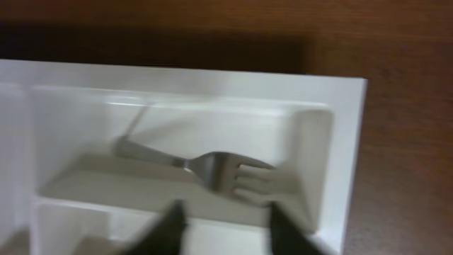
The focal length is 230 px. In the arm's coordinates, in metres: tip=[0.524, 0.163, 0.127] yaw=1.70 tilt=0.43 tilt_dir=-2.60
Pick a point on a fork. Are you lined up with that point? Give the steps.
Fork: at (216, 167)
Going straight down, the gripper lands at: (249, 159)
Offset right in the image ≈ -0.031 m
Offset up in the image ≈ -0.008 m
Image right, in the arm's axes = (cos(yaw), sin(yaw)) = (cos(1.70), sin(1.70)) = (-0.129, 0.992)
Image up, in the arm's axes = (-sin(yaw), cos(yaw)) = (-0.992, -0.129)
Move = offset right · image right + offset up · image up = -0.031 · (-0.129, 0.992) + (-0.008) · (-0.992, -0.129) = (0.012, -0.030) m
New position = tip + move = (0.524, 0.163) + (0.012, -0.030) = (0.536, 0.133) m
Length of the move = √(0.012² + (-0.030)²) = 0.032 m
Lined up (within 0.02 m)? 0.032 ≥ 0.02, so no
